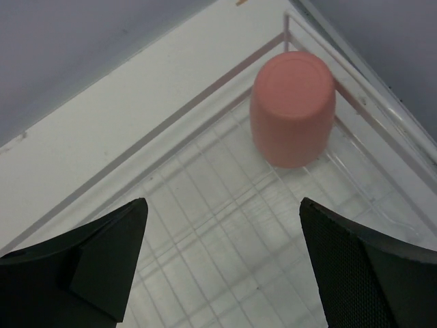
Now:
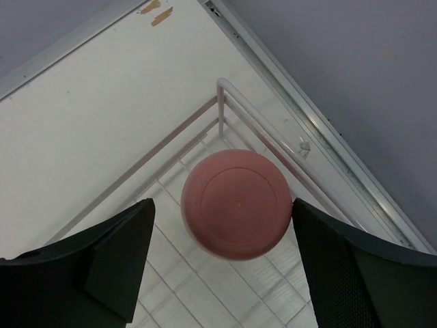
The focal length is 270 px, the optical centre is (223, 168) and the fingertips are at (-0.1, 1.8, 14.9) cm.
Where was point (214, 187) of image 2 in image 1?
[272, 80]
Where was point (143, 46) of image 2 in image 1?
[228, 21]
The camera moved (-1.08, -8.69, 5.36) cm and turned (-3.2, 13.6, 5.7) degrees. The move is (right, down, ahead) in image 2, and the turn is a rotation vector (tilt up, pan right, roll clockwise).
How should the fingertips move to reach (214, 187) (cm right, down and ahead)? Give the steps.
Same point in image 1: (272, 80)
Lens distortion: small
Without the rotation = (272, 80) rotated by (3.2, -13.6, -5.7) degrees = (198, 63)
Parallax in y = 63 − 187 = -124 px
Pixels from centre = 63 − 168 = -105 px
Depth = (focal length × move down − pixels from centre × move ahead) ÷ parallax = (270 × (-8.69) − (-105) × 5.36) ÷ (-124) = (-2346.3 − (-562.8)) ÷ (-124) = -1783.5 ÷ (-124) = 14.4 cm
Right of the camera = (x − centre x) × depth ÷ focal length = (214 − 223) × 14.4 ÷ 270 = -0.5 cm
Down from the camera = (y − centre y) × depth ÷ focal length = (187 − 168) × 14.4 ÷ 270 = 1.0 cm
Offset = (right, down, depth) − fingertips = (-0.5, 1.0, 14.4) − (-0.1, 1.8, 14.9) = (-0.4, -0.8, -0.5) cm
Between the fingers? yes
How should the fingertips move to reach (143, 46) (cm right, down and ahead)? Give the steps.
Same point in image 1: (228, 21)
Lens distortion: small
Without the rotation = (228, 21) rotated by (3.2, -13.6, -5.7) degrees = (145, -1)
Parallax in y = -1 − 46 = -47 px
Pixels from centre = -1 − 168 = -169 px
Depth = (focal length × move down − pixels from centre × move ahead) ÷ parallax = (270 × (-8.69) − (-169) × 5.36) ÷ (-47) = (-2346.3 − (-905.84)) ÷ (-47) = -1440.46 ÷ (-47) = 30.6 cm
Right of the camera ≈ -9.3 cm
Down from the camera ≈ -13.9 cm
Offset = (right, down, depth) − fingertips = (-9.3, -13.9, 30.6) − (-0.1, 1.8, 14.9) = (-9.2, -15.7, 15.7) cm
Between the fingers? no
